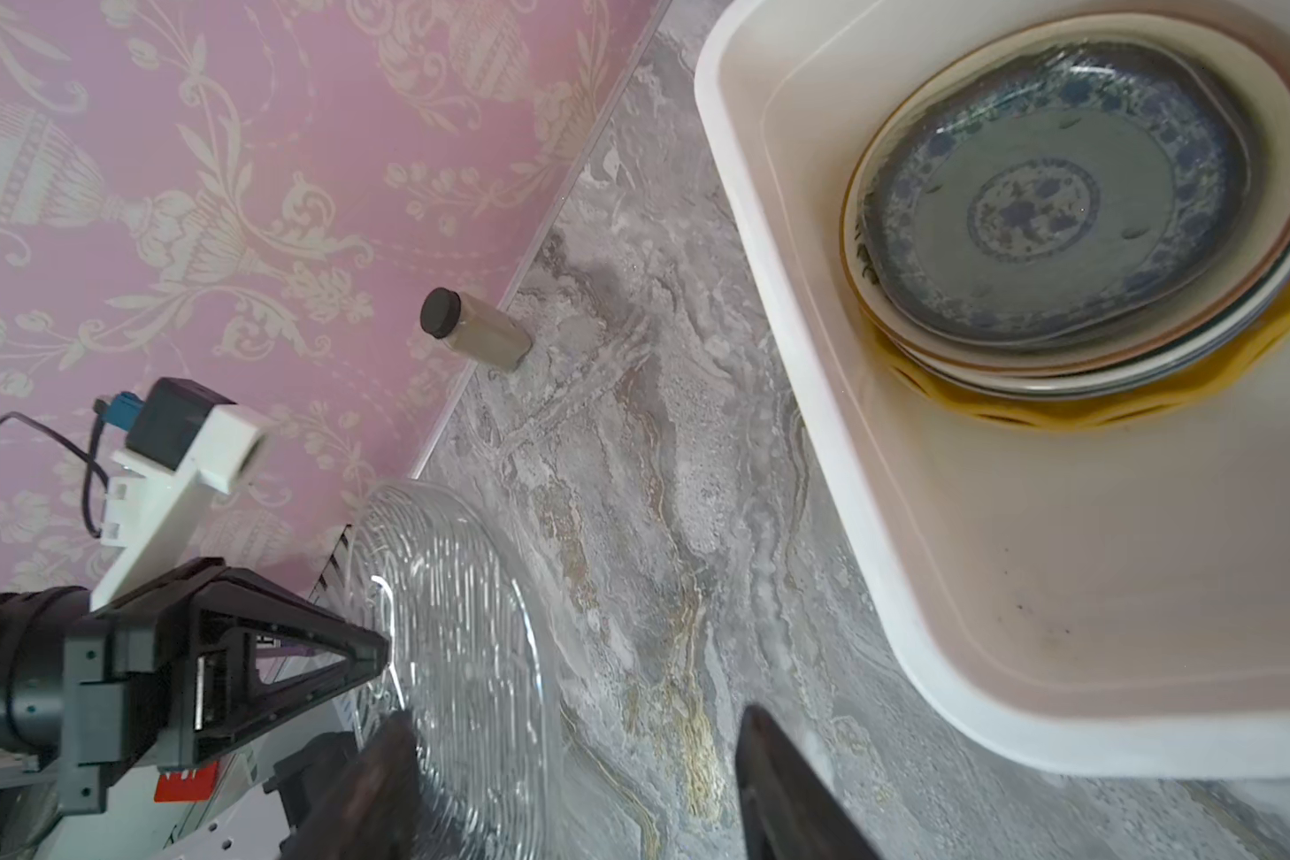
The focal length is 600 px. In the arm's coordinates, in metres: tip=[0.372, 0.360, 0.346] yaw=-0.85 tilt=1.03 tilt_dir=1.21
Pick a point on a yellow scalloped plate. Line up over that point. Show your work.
Yellow scalloped plate: pixel (1096, 412)
Spot straight below the gripper: (927, 682)
Error right in the picture ≈ 0.102 m
Error up in the picture ≈ 0.113 m
Picture right, in the arm's axes = (cos(yaw), sin(yaw)) = (cos(-0.85), sin(-0.85)) = (0.660, -0.751)
Picture up, in the arm's axes = (-sin(yaw), cos(yaw)) = (0.751, 0.660)
Move = error right * picture right + error up * picture up = 0.102 * (0.660, -0.751) + 0.113 * (0.751, 0.660) = (0.152, -0.002) m
Goal = tip + move = (0.372, 0.360) + (0.152, -0.002) = (0.524, 0.358) m
Length of the move = sqrt(0.152^2 + (-0.002)^2) = 0.152 m
Lined up before moving (within 0.02 m)? 0.152 >= 0.02, so no
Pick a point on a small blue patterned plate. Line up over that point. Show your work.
Small blue patterned plate: pixel (1041, 187)
Spot straight below the gripper: (927, 682)
Error right in the picture ≈ 0.109 m
Error up in the picture ≈ 0.224 m
Picture right, in the arm's axes = (cos(yaw), sin(yaw)) = (cos(-0.85), sin(-0.85)) = (0.660, -0.751)
Picture up, in the arm's axes = (-sin(yaw), cos(yaw)) = (0.751, 0.660)
Move = error right * picture right + error up * picture up = 0.109 * (0.660, -0.751) + 0.224 * (0.751, 0.660) = (0.240, 0.066) m
Goal = tip + move = (0.372, 0.360) + (0.240, 0.066) = (0.612, 0.426) m
Length of the move = sqrt(0.240^2 + 0.066^2) = 0.249 m
Lined up before moving (within 0.02 m)? 0.249 >= 0.02, so no
